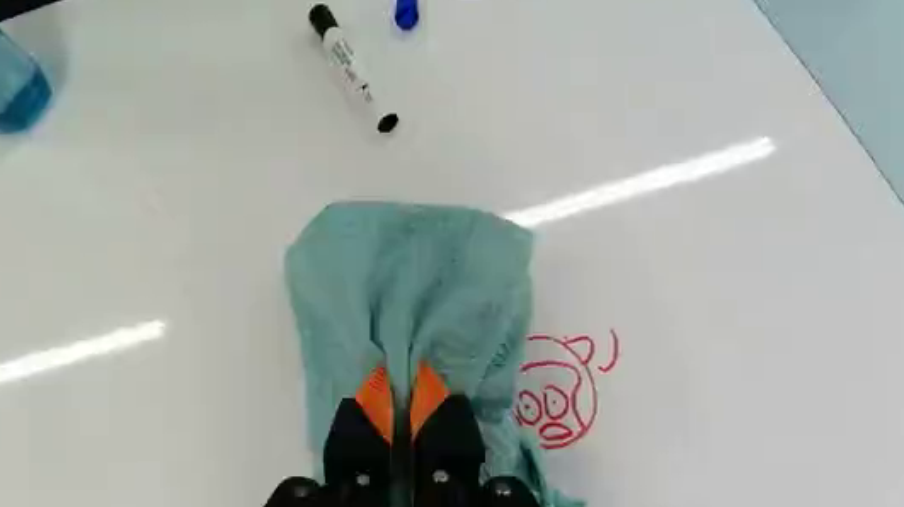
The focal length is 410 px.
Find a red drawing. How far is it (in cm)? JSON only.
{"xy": [555, 388], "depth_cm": 23.6}
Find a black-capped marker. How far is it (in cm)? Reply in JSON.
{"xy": [336, 45], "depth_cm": 29.6}
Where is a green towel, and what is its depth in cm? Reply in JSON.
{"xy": [395, 283], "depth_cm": 16.1}
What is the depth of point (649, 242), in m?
0.257
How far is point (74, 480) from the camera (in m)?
0.234
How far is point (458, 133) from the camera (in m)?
0.286
